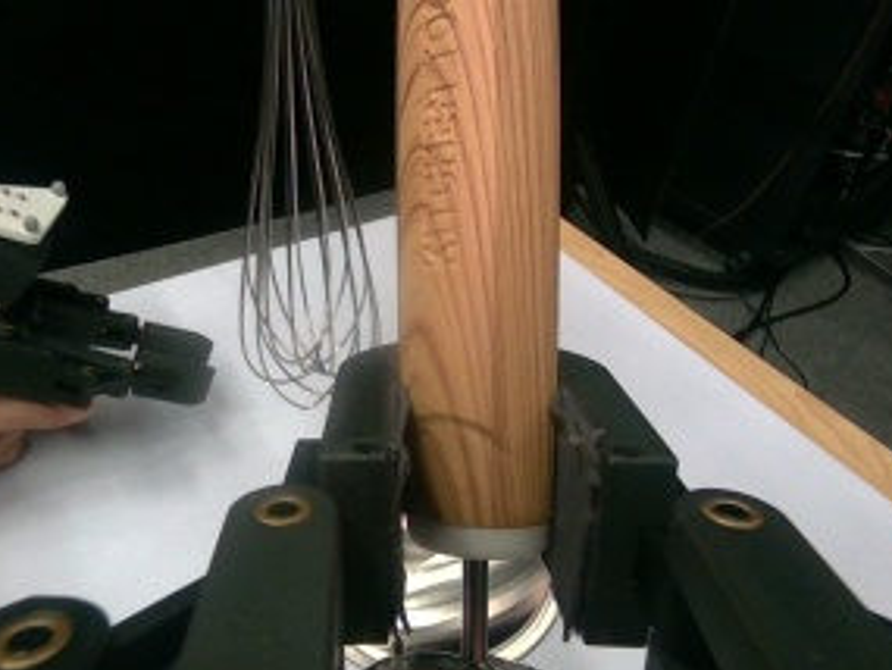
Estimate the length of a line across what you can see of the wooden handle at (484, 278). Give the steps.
True size ~ 2.0 cm
Edges: (402, 278), (555, 278)
Apparent size = 555 - 402 = 153 px
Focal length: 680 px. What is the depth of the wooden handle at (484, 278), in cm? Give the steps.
Distance = focal length * true size / apparent size = 680 * 2.0 / 153 = 8.9 cm
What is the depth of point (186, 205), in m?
1.416
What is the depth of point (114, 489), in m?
0.379
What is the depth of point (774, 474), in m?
0.405
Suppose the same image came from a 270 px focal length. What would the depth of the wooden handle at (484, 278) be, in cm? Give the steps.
Distance = focal length * true size / apparent size = 270 * 2.0 / 153 = 3.5 cm
